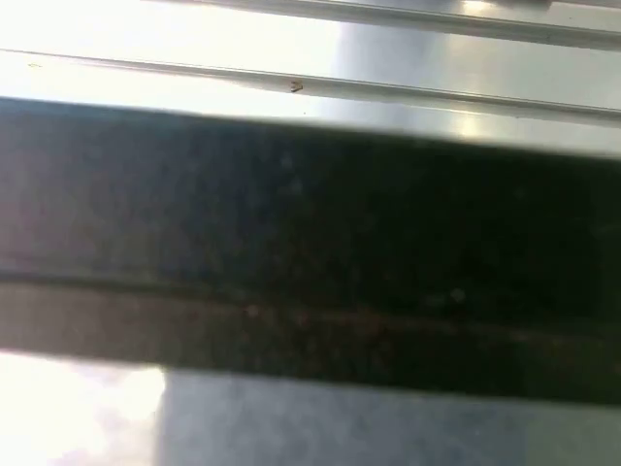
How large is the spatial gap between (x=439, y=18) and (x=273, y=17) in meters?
0.085

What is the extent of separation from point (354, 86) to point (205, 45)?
0.258ft

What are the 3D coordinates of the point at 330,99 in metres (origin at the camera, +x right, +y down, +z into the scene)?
(0.011, -0.070, 0.196)

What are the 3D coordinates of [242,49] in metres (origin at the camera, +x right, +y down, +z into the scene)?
(-0.033, -0.095, 0.194)

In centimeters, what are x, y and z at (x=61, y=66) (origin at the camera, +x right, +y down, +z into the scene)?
(-12.5, -8.7, 19.3)

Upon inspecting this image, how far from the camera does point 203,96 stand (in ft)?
0.638

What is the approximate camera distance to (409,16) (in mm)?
195

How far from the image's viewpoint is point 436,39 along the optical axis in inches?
7.67

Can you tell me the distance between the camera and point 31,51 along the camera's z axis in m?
0.192

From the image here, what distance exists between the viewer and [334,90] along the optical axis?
19.5 cm

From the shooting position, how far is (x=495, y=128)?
195 mm

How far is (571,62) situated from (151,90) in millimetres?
215

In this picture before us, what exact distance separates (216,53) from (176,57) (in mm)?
21

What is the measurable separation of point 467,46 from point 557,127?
0.204ft

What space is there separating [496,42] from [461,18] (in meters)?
0.021

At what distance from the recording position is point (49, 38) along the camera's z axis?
0.629 ft

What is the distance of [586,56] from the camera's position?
195mm

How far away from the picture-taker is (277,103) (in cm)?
19.5
